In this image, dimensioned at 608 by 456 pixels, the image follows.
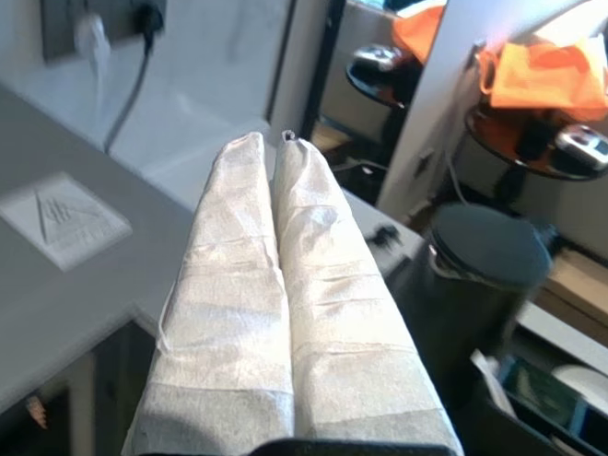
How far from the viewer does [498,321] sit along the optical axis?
2.024 feet

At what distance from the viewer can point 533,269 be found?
1.981 feet

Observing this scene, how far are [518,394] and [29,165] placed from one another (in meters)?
0.514

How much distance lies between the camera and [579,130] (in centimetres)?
181.1

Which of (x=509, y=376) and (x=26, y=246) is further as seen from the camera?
(x=509, y=376)

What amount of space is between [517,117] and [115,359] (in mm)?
1763

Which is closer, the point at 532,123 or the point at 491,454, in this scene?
the point at 491,454

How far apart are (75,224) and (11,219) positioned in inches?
1.68

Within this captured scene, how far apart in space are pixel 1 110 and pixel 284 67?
619 millimetres

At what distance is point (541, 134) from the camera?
183.3cm

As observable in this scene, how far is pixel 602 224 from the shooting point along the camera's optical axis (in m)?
2.078

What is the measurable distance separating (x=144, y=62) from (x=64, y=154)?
31.6 centimetres

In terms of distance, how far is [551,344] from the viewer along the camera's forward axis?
0.773 meters

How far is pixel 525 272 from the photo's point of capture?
1.958 feet

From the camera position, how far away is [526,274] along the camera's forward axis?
597 millimetres

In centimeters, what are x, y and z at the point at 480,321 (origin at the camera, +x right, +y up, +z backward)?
(16.7, -8.9, -61.8)

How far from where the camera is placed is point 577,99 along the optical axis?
5.706ft

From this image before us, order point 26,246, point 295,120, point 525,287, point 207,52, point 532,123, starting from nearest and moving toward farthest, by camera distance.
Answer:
point 26,246, point 525,287, point 207,52, point 295,120, point 532,123

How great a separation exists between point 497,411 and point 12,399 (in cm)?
48.4

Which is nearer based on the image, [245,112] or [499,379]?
[499,379]

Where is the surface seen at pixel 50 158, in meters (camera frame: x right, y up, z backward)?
(-0.195, 0.053, -0.430)

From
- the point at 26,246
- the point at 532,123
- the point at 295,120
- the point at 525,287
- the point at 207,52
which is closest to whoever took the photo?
the point at 26,246

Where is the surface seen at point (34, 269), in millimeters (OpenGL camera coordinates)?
(-164, -26, -344)
